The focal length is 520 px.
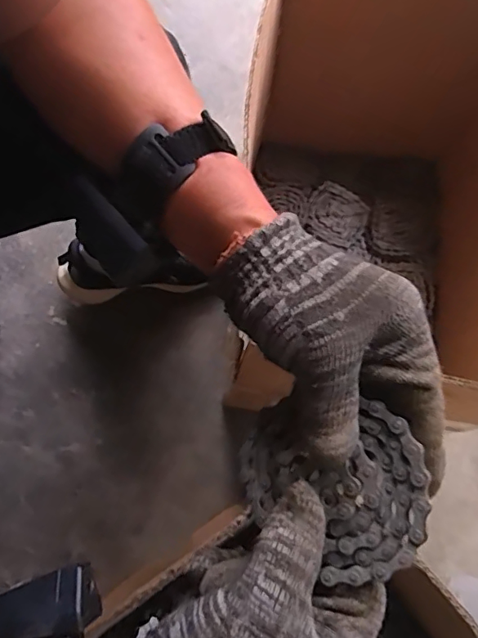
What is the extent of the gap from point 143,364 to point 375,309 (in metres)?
0.596

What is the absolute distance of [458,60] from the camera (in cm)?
70.9

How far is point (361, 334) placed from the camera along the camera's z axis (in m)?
0.259

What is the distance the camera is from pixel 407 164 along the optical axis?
90.3 centimetres

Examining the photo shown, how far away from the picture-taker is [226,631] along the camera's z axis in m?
0.228

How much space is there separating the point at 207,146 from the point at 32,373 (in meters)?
0.608

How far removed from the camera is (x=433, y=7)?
0.642 metres

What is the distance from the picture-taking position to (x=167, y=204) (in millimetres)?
284

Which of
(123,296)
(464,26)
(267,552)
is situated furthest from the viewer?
(123,296)

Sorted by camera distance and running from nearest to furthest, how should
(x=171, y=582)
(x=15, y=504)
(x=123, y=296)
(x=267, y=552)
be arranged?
(x=267, y=552) → (x=171, y=582) → (x=15, y=504) → (x=123, y=296)

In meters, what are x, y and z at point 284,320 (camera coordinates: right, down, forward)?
(0.021, 0.001, 0.253)

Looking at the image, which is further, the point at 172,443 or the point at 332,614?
the point at 172,443

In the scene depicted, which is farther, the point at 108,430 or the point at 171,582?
the point at 108,430

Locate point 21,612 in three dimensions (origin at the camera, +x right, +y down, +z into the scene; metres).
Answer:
(-0.112, 0.150, 0.259)

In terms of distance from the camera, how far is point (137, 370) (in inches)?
31.65

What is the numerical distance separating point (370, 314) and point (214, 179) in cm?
10.8

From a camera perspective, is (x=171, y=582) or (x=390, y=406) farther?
(x=171, y=582)

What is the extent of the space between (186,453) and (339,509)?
52.1 cm

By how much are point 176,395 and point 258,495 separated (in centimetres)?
51.8

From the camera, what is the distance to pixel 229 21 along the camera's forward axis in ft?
3.313

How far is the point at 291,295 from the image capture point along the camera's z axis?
25.4 centimetres

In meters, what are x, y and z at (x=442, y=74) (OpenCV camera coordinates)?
(0.282, -0.343, 0.743)

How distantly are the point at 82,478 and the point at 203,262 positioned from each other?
0.566 metres
